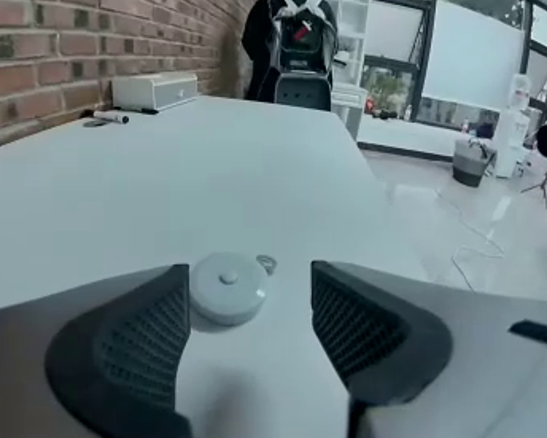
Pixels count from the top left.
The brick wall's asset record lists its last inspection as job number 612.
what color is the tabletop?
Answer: White
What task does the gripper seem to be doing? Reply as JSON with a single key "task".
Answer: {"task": "reaching to pick up a small round object from the table"}
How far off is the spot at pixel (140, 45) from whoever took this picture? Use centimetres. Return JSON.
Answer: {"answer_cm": 52.5}
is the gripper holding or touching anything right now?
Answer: No, its jaws are open and not gripping anything.
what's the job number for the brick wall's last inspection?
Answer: Job number 612
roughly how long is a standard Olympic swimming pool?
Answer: 50 metres
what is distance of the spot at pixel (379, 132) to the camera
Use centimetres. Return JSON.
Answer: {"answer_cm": 272.2}
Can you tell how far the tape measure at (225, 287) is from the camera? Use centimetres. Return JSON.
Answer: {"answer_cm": 14.7}
